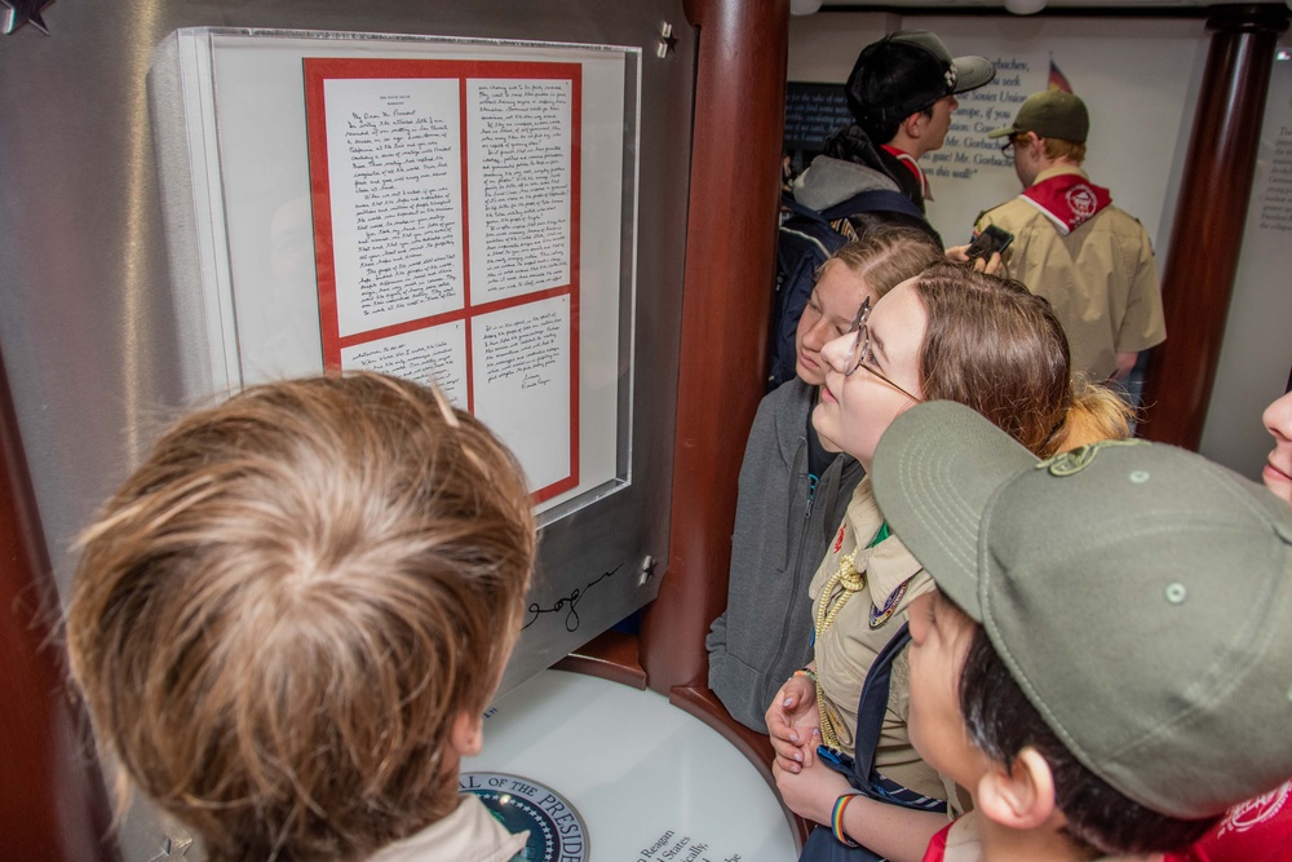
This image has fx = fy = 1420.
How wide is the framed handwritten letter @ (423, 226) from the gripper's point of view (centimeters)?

Approximately 58.0 centimeters

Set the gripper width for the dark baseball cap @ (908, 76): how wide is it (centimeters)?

Approximately 15.3 centimeters

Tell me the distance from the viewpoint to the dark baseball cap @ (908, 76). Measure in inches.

Approximately 103.7 inches

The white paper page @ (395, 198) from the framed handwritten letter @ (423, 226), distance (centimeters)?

Approximately 4.9 centimeters

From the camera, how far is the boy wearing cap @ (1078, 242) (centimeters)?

Approximately 316.1 centimeters

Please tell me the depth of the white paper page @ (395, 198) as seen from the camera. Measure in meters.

Approximately 1.515 meters

